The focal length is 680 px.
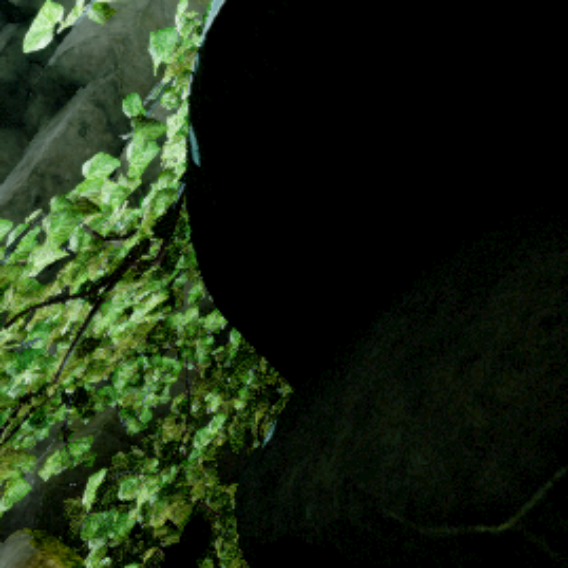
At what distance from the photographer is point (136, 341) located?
11.9ft

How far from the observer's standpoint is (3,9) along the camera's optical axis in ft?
48.1

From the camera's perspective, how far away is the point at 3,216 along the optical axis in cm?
1057

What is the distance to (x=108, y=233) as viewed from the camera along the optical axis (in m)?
3.15

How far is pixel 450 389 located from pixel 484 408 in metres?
0.16

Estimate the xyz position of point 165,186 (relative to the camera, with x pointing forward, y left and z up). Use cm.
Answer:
(308, 50, 42)

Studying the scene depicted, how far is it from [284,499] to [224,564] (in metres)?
2.50

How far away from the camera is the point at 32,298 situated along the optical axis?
2683 mm

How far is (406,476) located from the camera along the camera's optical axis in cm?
172

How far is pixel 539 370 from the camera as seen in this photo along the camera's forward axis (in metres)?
1.40

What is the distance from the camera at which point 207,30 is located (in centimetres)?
223

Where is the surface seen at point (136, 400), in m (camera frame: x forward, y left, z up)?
(4.37, 0.90, -0.75)

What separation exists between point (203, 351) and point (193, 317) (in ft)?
1.29

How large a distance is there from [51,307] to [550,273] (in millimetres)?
2019

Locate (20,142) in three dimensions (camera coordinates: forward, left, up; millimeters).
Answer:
(13670, 4935, 2654)

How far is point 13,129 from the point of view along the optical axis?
13.8 m
